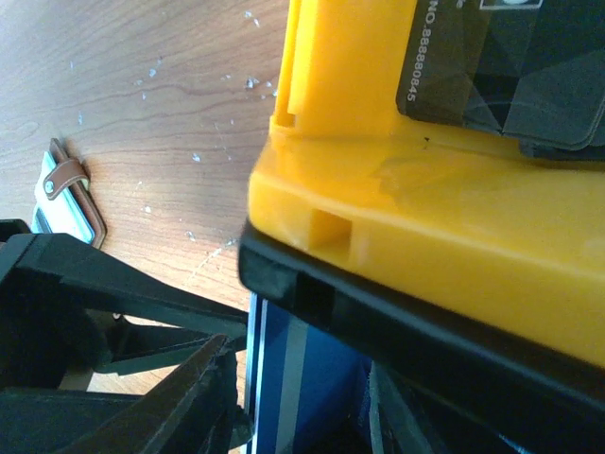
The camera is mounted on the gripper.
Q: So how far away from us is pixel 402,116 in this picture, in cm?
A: 11.8 cm.
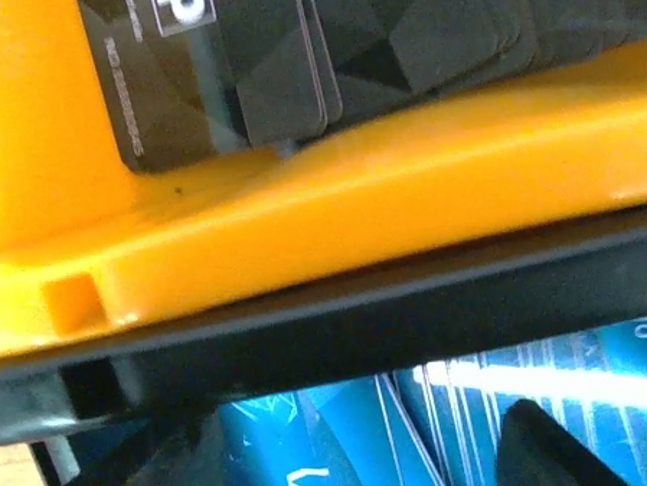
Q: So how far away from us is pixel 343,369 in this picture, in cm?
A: 6.4 cm.
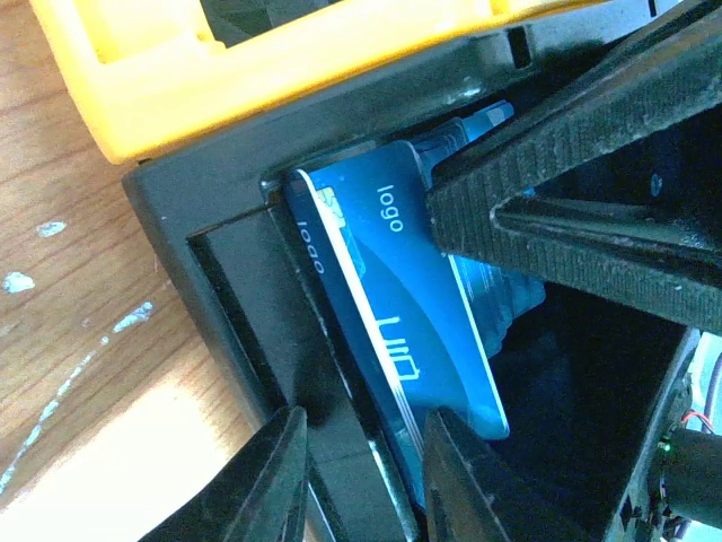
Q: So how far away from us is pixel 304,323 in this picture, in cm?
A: 8.8 cm.
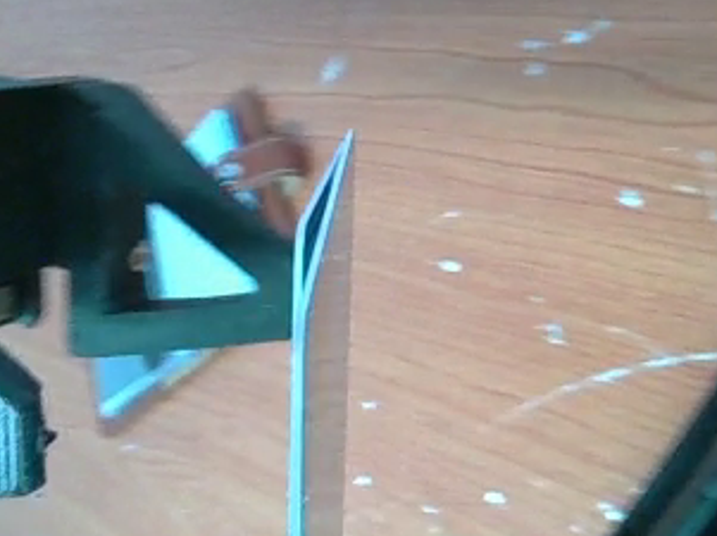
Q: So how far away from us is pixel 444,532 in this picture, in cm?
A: 31.1 cm.
